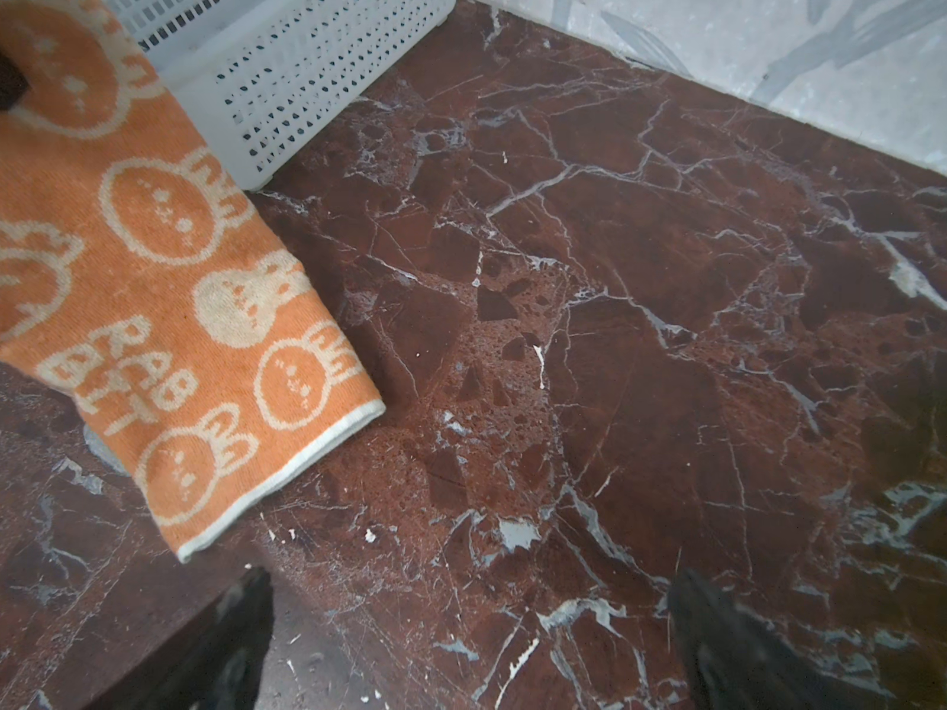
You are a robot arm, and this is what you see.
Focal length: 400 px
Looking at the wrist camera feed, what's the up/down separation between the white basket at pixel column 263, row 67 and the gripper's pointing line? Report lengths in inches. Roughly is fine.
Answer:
Approximately 5 inches up.
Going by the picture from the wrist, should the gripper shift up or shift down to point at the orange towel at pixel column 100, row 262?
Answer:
The answer is up.
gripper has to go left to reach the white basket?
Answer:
Yes
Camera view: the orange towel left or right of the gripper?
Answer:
Left.
